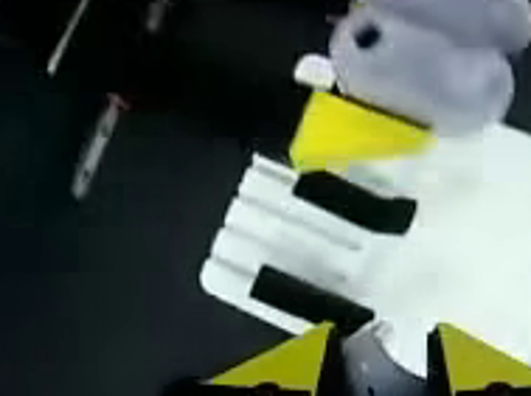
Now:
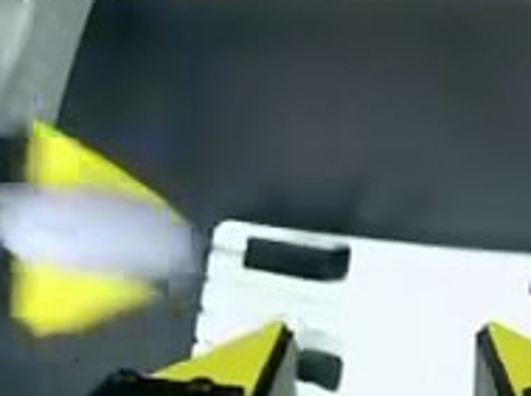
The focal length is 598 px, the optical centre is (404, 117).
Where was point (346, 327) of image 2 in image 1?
[422, 178]
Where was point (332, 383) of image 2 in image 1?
[401, 225]
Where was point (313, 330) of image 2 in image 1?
[384, 178]
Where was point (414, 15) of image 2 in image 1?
out of view
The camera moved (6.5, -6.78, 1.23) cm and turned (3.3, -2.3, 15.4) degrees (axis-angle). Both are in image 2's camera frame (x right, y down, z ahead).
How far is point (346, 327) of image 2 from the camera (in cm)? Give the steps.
Same point in image 1: (422, 178)
Lens distortion: too large to triangulate
Depth ≈ 32.8 cm
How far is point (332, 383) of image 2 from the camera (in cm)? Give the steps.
Same point in image 1: (401, 225)
Lens distortion: too large to triangulate
Depth ≈ 29.7 cm
